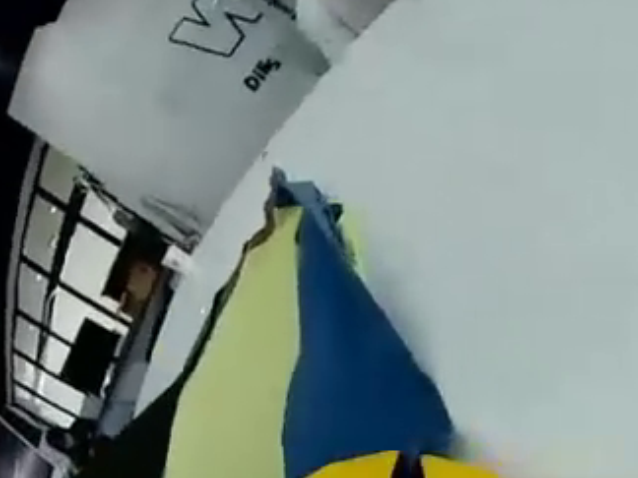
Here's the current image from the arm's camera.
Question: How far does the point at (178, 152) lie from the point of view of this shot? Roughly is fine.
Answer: The camera sees the point at (178, 152) at a depth of 2.8 m.

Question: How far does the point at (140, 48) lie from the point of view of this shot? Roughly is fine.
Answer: The camera sees the point at (140, 48) at a depth of 2.5 m.

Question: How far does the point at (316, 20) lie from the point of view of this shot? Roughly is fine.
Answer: The camera sees the point at (316, 20) at a depth of 1.3 m.

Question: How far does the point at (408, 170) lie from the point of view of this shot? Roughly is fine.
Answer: The camera sees the point at (408, 170) at a depth of 0.3 m.

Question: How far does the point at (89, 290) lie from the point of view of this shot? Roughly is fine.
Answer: The camera sees the point at (89, 290) at a depth of 4.3 m.

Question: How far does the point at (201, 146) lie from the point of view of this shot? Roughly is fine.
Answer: The camera sees the point at (201, 146) at a depth of 2.8 m.

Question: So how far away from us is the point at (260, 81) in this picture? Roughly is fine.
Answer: From the lens, the point at (260, 81) is about 2.7 m away.

